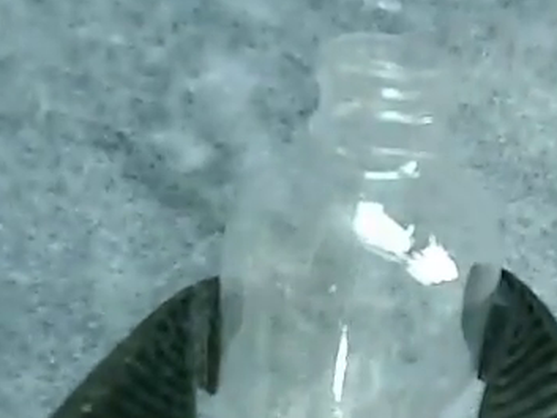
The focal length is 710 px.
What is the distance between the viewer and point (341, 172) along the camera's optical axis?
13.1 centimetres

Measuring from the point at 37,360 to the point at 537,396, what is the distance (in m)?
0.101

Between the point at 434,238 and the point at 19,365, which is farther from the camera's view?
the point at 19,365

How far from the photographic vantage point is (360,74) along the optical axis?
0.133m

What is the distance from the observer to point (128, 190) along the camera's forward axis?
14.4 cm

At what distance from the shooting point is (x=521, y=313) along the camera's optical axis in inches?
4.31

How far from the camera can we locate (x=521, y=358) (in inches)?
3.98

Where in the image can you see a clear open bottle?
[366,242]

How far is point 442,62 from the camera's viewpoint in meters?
0.136

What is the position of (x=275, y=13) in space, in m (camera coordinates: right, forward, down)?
(-0.001, 0.135, -0.037)

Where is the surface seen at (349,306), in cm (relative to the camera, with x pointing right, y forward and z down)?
(1.3, 13.4, 1.8)

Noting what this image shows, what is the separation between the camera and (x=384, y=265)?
132 millimetres

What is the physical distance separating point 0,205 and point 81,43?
0.035 m

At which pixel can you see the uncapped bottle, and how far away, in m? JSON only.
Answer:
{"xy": [351, 302], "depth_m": 0.134}

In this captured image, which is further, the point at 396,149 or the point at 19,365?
the point at 19,365

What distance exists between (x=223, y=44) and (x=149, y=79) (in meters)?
0.016

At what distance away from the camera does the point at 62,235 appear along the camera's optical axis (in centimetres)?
14.6

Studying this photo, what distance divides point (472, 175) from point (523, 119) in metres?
0.016
